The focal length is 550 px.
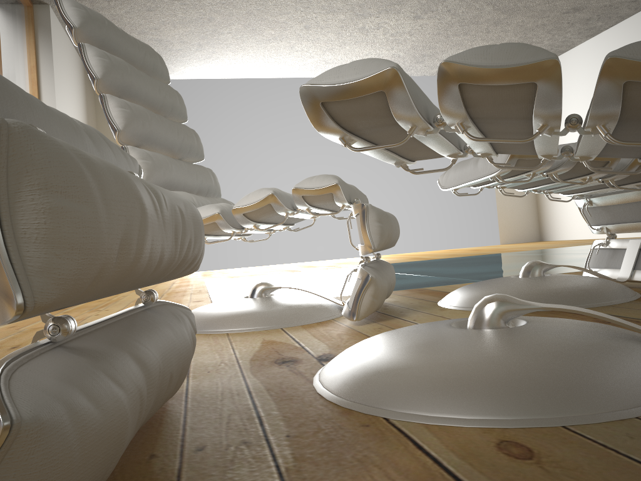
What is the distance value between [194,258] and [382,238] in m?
0.72

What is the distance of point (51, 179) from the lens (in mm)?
342

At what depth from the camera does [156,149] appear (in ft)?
5.69

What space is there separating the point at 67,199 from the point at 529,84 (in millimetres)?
463

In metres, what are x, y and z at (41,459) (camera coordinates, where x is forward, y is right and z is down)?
(0.34, -0.17, 0.14)

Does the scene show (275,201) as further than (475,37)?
No

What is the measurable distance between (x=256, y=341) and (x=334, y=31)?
516 centimetres

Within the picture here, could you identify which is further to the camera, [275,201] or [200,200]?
[200,200]

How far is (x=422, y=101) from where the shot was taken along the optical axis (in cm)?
72

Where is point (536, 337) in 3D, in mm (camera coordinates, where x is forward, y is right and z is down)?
(740, 288, 151)

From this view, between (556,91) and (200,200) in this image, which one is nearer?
(556,91)

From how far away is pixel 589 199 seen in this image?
180cm

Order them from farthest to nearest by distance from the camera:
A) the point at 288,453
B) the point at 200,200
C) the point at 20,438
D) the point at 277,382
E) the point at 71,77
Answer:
the point at 71,77, the point at 200,200, the point at 277,382, the point at 288,453, the point at 20,438

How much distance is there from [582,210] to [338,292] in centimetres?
99

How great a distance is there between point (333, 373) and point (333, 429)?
0.59 feet

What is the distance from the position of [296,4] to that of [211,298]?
3.51 meters

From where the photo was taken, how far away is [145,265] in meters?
0.50

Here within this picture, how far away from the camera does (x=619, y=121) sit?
2.07 feet

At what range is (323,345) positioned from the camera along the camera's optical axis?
3.75 feet

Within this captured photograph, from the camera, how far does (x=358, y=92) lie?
25.2 inches

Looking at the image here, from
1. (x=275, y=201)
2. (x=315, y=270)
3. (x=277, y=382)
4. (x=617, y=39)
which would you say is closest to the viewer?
(x=277, y=382)

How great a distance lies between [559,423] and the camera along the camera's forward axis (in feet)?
1.88

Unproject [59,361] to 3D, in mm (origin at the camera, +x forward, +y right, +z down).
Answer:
(427, -201, 106)
